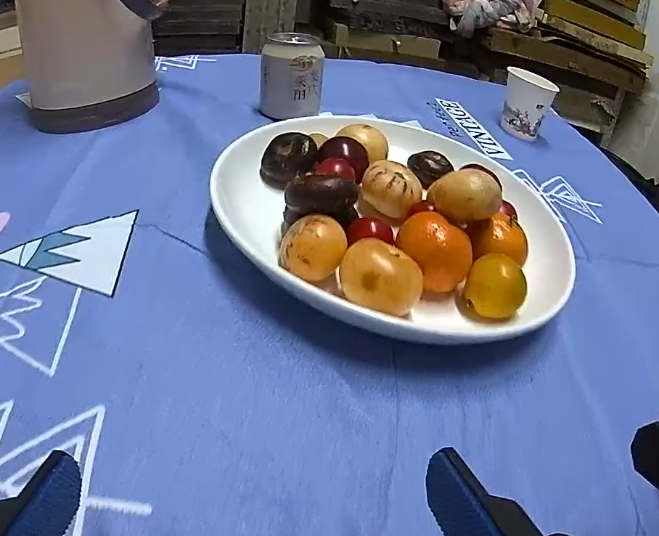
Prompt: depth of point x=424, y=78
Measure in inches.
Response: 26.4 in.

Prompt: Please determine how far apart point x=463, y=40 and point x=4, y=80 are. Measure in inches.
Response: 59.6 in.

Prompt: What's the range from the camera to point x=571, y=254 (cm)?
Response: 28.4 cm.

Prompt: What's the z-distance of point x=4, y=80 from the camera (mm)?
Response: 1069 mm.

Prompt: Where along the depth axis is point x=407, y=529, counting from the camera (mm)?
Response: 164 mm.

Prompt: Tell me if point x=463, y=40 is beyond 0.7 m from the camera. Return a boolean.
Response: True

